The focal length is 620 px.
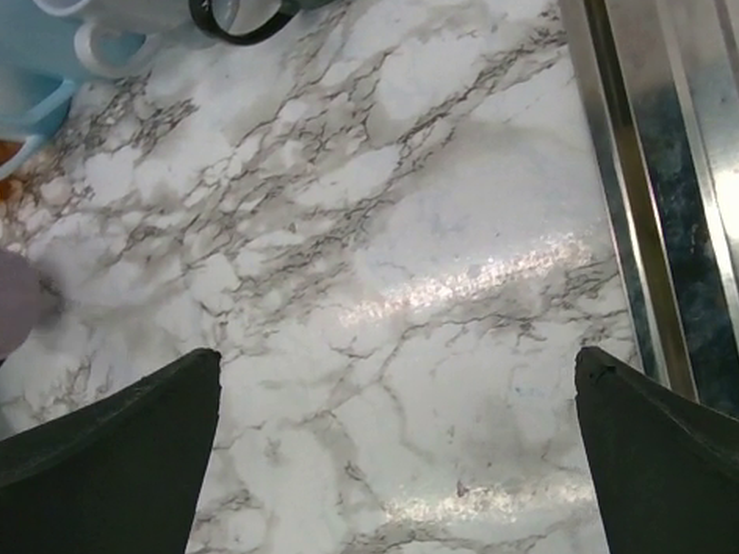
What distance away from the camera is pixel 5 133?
479 millimetres

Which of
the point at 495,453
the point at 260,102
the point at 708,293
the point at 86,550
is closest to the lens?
the point at 86,550

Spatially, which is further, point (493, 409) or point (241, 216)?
point (241, 216)

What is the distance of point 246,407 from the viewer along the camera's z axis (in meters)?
0.407

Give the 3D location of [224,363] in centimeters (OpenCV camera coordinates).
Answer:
(-9.5, 5.8, 41.7)

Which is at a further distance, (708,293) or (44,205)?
(44,205)

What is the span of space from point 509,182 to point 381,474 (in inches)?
7.07

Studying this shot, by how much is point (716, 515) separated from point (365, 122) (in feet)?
1.022

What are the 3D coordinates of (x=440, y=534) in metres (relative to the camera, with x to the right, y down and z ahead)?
(0.039, 0.141, 0.332)

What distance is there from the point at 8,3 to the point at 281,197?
186 mm

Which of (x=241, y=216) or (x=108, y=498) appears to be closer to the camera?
(x=108, y=498)

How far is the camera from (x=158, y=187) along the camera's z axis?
45.1 centimetres

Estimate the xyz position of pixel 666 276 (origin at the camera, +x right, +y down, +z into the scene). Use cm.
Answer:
(13.5, 0.0, 26.8)

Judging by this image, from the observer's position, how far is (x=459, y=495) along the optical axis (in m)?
0.326

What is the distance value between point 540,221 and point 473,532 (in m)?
0.168

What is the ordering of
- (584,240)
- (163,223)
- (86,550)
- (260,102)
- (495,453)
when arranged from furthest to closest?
(163,223)
(260,102)
(495,453)
(584,240)
(86,550)

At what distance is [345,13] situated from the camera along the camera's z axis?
1.199ft

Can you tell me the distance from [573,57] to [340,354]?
0.676 ft

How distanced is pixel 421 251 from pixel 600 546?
0.175 meters

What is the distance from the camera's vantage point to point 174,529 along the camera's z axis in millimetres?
124

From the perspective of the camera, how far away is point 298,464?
1.262ft

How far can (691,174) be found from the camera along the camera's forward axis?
263mm

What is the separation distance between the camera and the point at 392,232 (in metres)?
0.348
